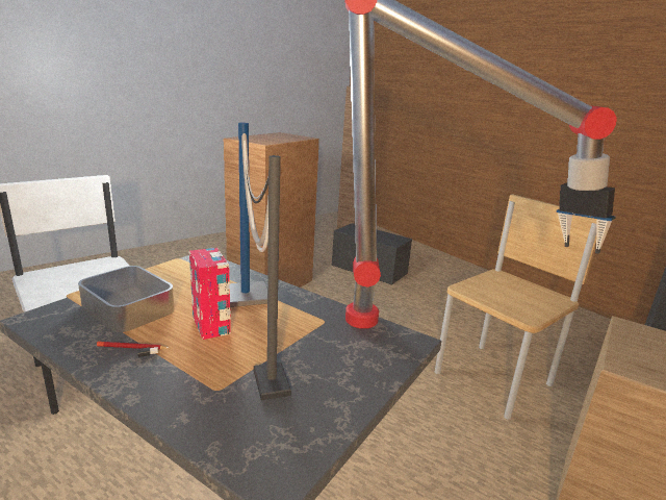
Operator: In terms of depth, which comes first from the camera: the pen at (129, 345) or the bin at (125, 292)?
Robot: the pen
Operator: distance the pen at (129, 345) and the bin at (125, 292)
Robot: 26.4 cm
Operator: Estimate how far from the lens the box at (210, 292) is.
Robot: 94.9 cm
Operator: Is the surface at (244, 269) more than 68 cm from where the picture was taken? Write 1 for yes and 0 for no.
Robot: 1
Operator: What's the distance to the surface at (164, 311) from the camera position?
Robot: 105.7 cm
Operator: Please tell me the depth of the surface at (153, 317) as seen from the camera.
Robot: 103.6 cm
